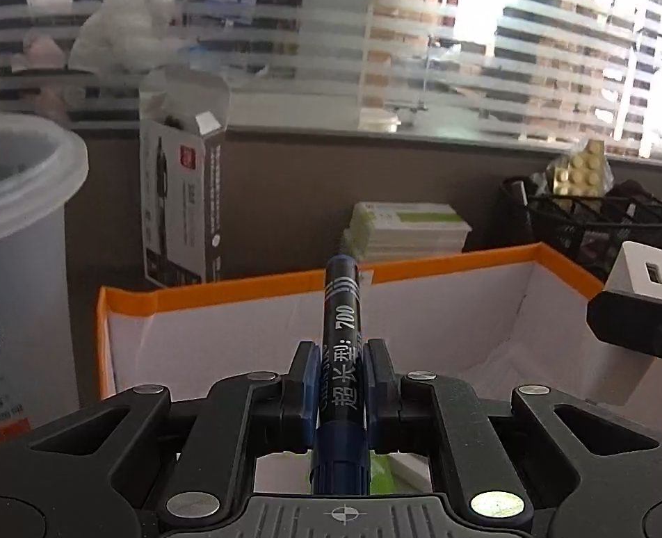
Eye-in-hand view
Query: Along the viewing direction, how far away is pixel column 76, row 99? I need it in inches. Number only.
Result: 14.8
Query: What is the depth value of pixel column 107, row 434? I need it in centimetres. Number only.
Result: 8.2
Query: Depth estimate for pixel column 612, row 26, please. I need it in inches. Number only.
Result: 17.0
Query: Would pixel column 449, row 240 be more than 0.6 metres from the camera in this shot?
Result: No
